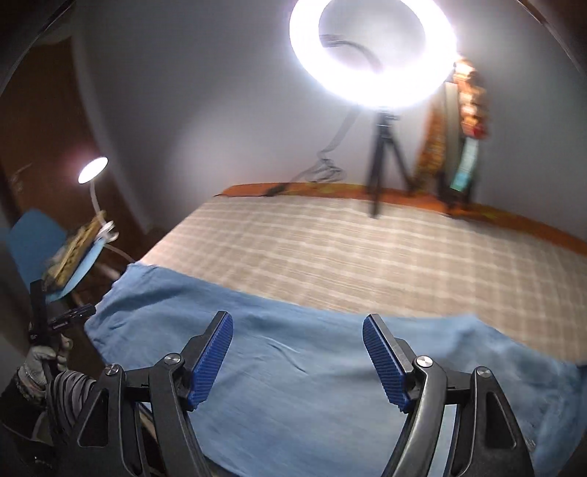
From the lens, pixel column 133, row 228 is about 1.304 metres away.
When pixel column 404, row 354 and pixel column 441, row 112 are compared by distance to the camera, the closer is pixel column 404, row 354.
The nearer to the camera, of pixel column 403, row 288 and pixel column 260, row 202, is pixel column 403, row 288.
